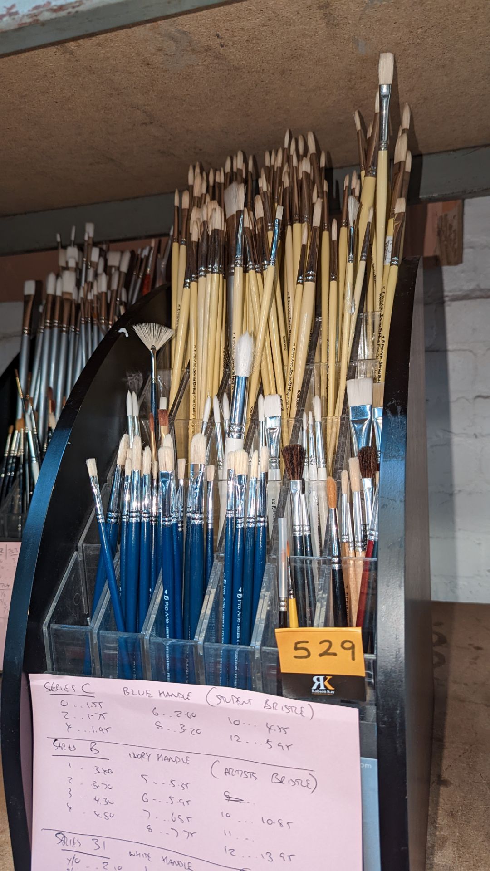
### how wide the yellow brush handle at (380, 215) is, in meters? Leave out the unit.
0.007

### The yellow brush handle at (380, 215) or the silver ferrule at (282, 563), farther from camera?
yellow brush handle

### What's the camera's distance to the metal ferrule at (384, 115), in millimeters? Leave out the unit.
611

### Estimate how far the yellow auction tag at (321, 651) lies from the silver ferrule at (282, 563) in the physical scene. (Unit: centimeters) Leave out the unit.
6.0

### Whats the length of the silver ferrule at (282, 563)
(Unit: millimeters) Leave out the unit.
56

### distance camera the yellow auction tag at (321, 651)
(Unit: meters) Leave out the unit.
0.463

